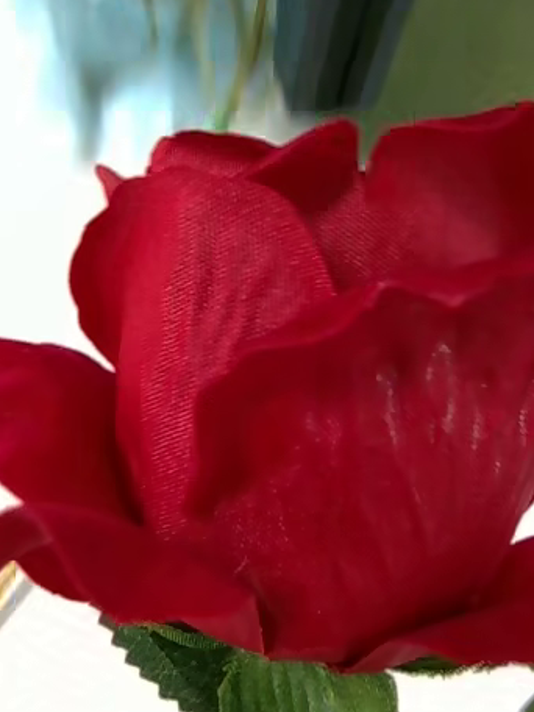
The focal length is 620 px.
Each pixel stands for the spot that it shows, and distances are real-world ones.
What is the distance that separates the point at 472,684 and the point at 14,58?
9.13 inches

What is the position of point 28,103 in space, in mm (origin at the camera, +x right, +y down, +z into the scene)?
(-74, -78, 199)

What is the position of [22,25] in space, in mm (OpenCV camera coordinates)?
(-79, -107, 210)

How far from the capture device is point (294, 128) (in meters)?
0.205

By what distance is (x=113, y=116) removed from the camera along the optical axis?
7.85 inches

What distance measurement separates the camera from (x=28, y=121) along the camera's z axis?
197mm

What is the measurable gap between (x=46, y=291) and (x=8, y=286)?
10 mm

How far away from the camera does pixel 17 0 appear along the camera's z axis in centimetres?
21.3

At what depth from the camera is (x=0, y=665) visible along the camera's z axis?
0.467ft

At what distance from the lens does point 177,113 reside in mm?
202

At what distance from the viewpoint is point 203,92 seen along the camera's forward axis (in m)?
0.205

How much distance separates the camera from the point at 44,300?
177mm

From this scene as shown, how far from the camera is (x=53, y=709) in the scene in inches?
5.51

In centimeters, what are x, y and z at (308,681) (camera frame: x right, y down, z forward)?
(0.6, 4.5, 8.0)

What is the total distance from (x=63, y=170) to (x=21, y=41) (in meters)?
0.051

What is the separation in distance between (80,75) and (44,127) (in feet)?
0.072
